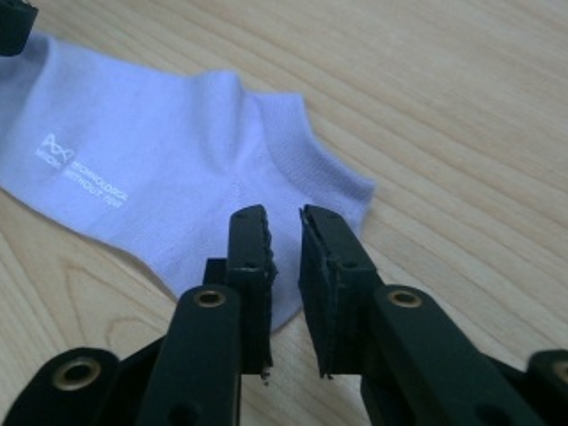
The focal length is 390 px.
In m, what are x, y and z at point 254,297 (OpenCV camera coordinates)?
(-0.006, 0.016, 0.074)

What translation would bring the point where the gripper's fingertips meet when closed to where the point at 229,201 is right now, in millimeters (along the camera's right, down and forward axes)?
(-18, -10, 21)

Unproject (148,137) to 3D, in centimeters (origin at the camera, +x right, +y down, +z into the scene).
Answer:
(-5.5, -3.1, 15.3)

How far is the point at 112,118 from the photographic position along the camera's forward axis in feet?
0.52

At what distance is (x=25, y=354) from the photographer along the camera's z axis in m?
0.12

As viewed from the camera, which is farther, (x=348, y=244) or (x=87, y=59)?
(x=87, y=59)

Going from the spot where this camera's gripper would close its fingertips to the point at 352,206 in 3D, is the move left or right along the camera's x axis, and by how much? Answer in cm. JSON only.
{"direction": "right", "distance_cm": 2.3}

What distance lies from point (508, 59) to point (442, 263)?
0.10 metres

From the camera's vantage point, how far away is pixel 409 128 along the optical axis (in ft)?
0.51

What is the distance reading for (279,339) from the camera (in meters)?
0.12

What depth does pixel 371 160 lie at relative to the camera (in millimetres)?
148

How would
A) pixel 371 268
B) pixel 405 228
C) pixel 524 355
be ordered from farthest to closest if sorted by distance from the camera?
pixel 405 228 → pixel 524 355 → pixel 371 268

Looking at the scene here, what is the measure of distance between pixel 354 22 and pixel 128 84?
0.11 metres

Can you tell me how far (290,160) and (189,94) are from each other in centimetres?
5.5

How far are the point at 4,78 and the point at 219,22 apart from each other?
105mm

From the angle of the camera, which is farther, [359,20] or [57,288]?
[359,20]

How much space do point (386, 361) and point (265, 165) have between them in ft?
0.29

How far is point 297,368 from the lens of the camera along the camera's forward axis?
0.11 meters

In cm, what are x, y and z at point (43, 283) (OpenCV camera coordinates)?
(-8.4, 2.4, 12.7)

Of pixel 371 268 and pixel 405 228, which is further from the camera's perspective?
pixel 405 228

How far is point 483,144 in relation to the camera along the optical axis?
0.15 metres

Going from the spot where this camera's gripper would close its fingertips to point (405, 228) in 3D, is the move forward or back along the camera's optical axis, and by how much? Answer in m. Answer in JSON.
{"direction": "forward", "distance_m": 0.021}

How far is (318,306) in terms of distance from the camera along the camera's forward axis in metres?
0.08

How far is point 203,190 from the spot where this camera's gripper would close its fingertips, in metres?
0.04

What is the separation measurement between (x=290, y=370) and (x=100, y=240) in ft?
0.25

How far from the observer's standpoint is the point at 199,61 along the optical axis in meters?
0.18

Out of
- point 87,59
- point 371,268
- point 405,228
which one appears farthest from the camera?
point 87,59
